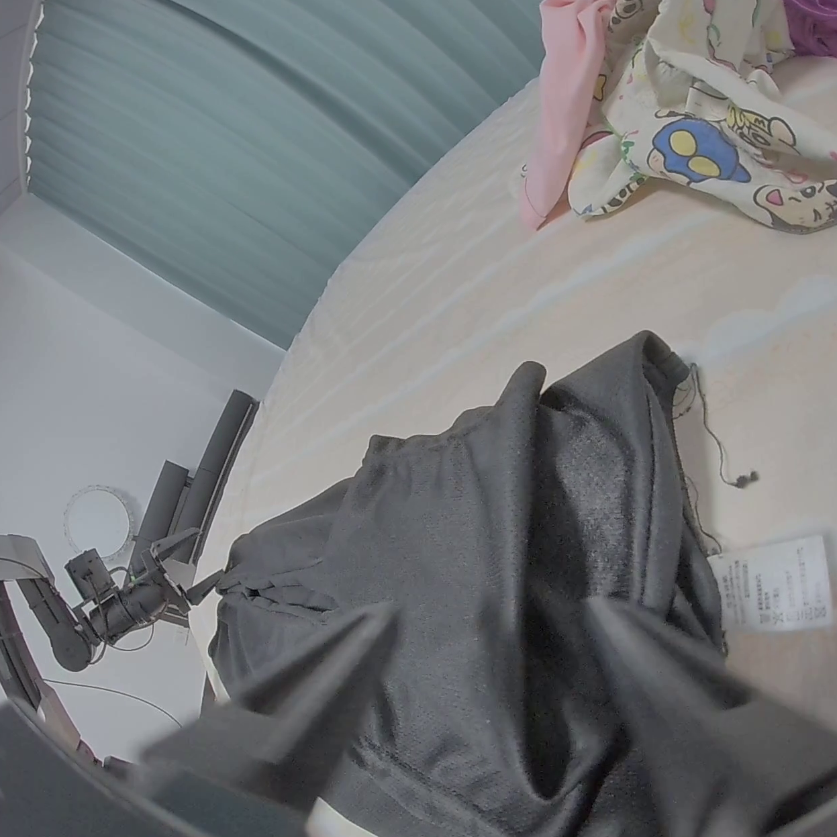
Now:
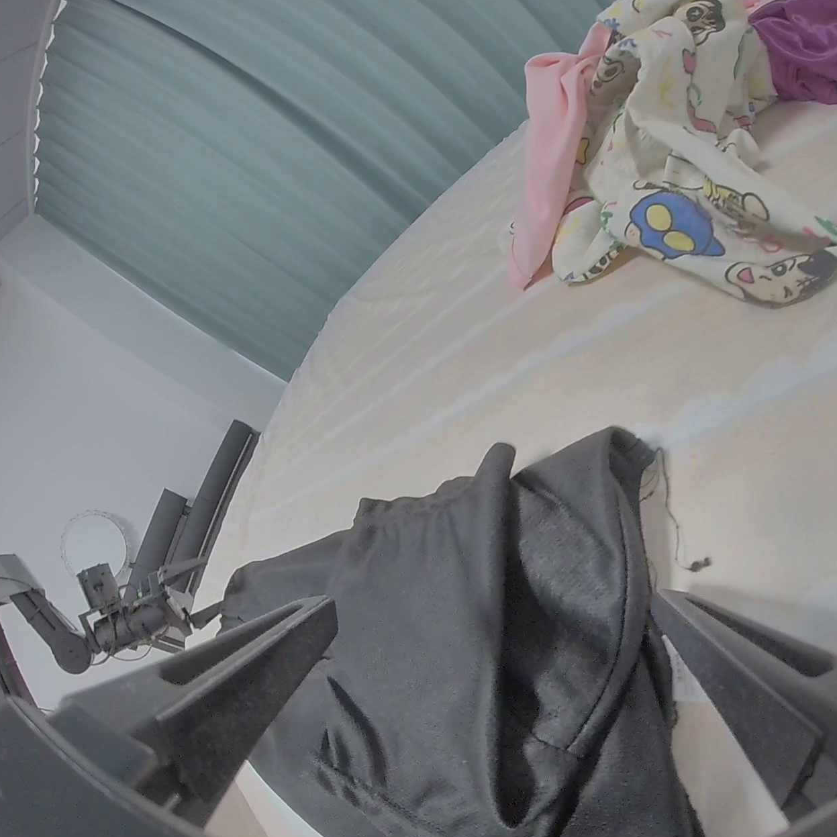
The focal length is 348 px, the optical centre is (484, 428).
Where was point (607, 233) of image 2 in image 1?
[628, 163]
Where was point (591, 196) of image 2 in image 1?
[609, 130]
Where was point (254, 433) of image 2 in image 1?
[255, 403]
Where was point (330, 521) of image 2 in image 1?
[335, 473]
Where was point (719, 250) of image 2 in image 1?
[746, 177]
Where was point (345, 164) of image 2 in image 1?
[345, 127]
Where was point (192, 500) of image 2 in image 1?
[193, 471]
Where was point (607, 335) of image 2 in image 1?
[629, 263]
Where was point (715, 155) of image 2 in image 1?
[738, 84]
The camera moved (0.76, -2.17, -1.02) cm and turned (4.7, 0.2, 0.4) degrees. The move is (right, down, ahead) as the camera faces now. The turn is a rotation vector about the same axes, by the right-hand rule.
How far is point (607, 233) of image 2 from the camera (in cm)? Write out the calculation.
Same point in image 1: (628, 163)
Lens distortion: too large to triangulate
Depth ≈ 17.7 cm
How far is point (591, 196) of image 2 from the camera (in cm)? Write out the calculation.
Same point in image 1: (609, 130)
Lens distortion: too large to triangulate
Depth ≈ 19.1 cm
